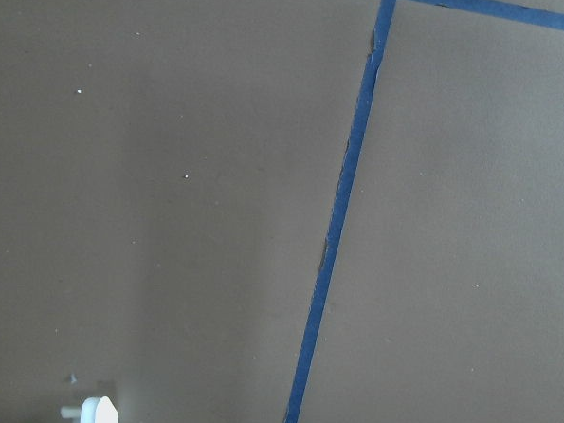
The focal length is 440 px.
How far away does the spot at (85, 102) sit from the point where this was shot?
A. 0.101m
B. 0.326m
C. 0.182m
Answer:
B
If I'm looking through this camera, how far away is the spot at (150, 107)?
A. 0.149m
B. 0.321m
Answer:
B
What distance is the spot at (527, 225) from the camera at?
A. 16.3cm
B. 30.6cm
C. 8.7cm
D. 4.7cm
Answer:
B
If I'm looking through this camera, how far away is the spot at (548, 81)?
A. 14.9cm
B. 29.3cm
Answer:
B
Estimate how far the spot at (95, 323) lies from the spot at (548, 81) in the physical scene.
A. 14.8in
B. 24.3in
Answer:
A
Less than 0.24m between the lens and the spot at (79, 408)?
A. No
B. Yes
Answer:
A
